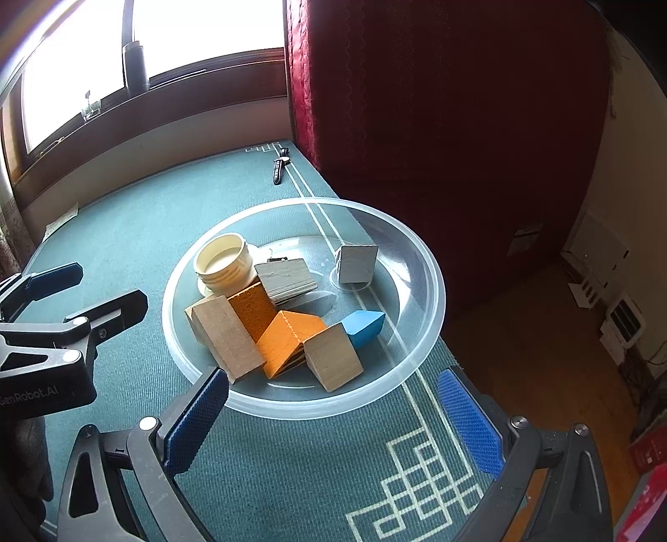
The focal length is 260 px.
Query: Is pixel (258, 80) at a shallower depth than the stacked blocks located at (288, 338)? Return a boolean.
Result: False
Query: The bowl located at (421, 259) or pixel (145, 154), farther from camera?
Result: Pixel (145, 154)
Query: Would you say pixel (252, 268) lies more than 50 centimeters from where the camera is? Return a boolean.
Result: False
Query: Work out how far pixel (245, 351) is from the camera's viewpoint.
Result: About 16.5 centimeters
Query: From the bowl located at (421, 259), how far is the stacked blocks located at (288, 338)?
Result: About 12.7 centimeters
